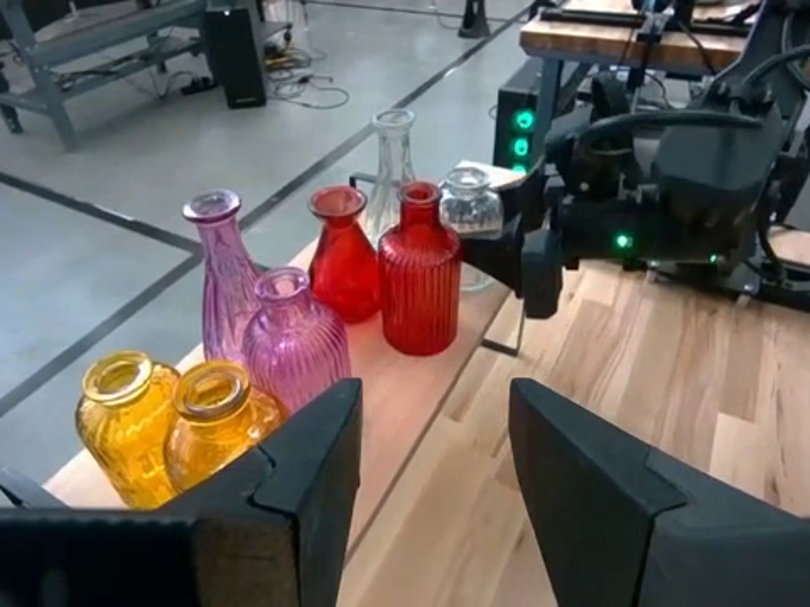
How far apart are the jaw tips and the red vase at (417, 245)? A rough figure will do.

The fingertips are 266 mm from the red vase at (417, 245).

